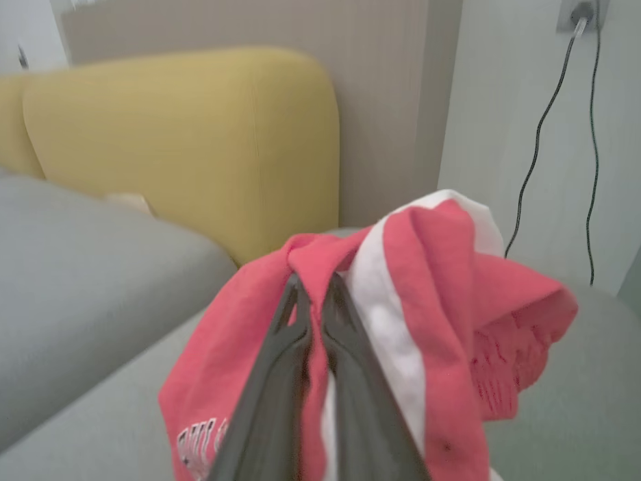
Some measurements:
Q1. Tell me the distance from the camera to the point at (634,271). Answer in inches. Roughly is fine.
A1. Somewhere near 31 in.

Q2. Let me check the distance from the point at (605,455) to the point at (358,173). Answer in inches. Roughly is fine.
A2. Best guess: 28 in.

Q3. Say the depth of the point at (244,157). Answer in inches. Roughly is fine.
A3. 25 in.

Q4. How far off is the point at (640,22) from the point at (33,169) in inches? Roughly is fine.
A4. Around 74 in.

Q5. What distance separates the point at (605,455) from the camera in inches? Roughly is fine.
A5. Estimated at 10 in.

Q6. Which is closer to where the photo was taken from, the point at (33,169) or the point at (413,90)?
A6. Should be the point at (413,90).

Q7. So how far away from us is the point at (640,22) in this picture in inches? Roughly is fine.
A7. Roughly 25 in from the viewpoint.

Q8. Tell me the distance from the viewpoint to the point at (358,173). Answer in inches. Roughly is fine.
A8. Its depth is about 34 in.

